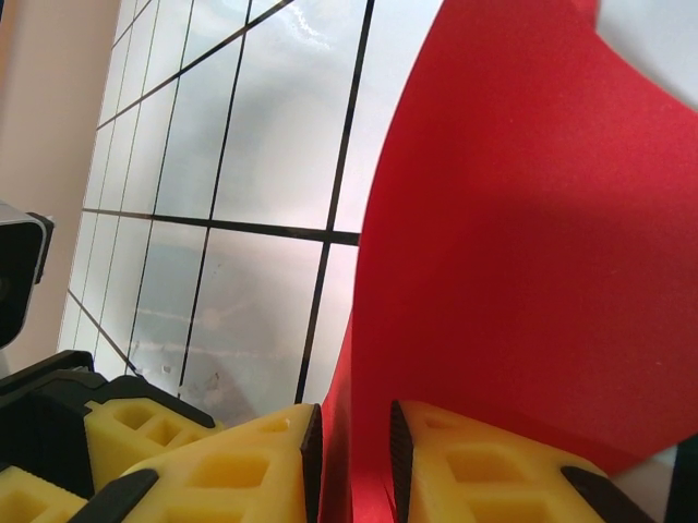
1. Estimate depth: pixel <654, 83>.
Pixel <654, 83> sits about 7.5 cm away.
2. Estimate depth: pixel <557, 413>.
Pixel <557, 413> sits about 7.6 cm away.
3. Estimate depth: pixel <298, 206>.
Pixel <298, 206> sits about 15.6 cm away.
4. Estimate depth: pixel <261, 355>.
Pixel <261, 355> sits about 16.2 cm away.
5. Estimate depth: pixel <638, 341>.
Pixel <638, 341> sits about 6.9 cm away.
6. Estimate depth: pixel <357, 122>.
Pixel <357, 122> sits about 13.7 cm away.
